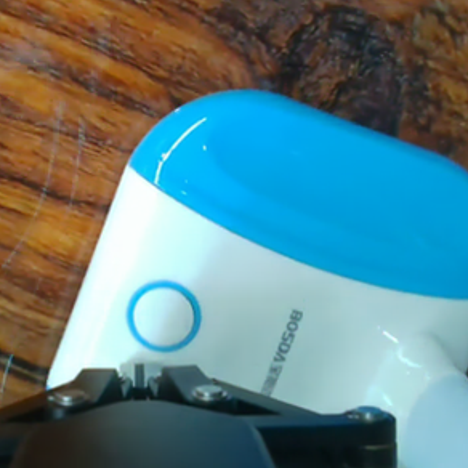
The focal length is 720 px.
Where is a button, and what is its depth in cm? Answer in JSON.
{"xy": [165, 318], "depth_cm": 25.7}
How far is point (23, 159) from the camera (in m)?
0.271
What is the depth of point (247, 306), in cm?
25.9
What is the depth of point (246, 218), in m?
0.255
